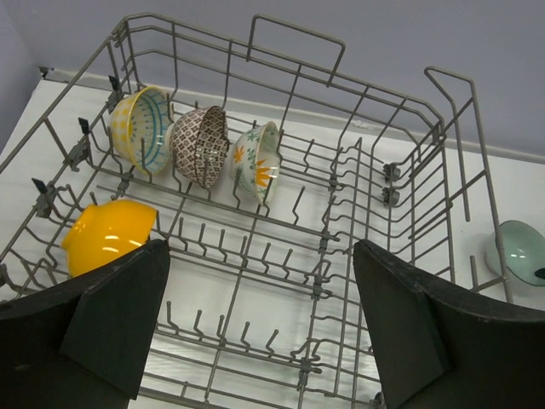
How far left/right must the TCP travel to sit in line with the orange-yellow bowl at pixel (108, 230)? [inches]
The lateral offset of the orange-yellow bowl at pixel (108, 230) from the gripper fingertips is 6.0 inches left.
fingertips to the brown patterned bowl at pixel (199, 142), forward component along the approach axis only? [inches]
In the gripper's forward direction, the gap from the tips to the brown patterned bowl at pixel (199, 142) measures 10.0 inches.
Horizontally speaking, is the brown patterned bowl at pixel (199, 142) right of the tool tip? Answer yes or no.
no
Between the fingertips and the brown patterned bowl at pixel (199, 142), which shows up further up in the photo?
In the photo, the brown patterned bowl at pixel (199, 142) appears further up.
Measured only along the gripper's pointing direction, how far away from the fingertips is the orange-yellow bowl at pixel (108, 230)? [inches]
The orange-yellow bowl at pixel (108, 230) lies ahead of the gripper tips, along the gripper axis, by 4.1 inches.
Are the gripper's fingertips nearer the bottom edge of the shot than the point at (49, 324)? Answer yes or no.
No.
